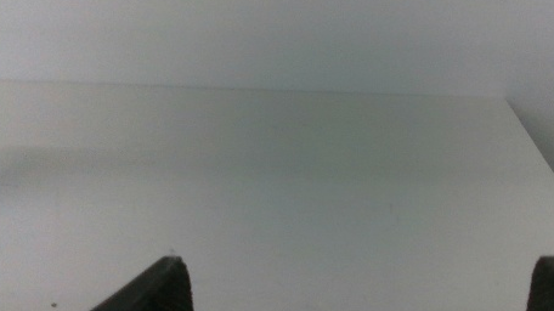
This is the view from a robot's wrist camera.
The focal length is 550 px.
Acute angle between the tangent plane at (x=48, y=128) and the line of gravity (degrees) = 90
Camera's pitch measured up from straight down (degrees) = 61
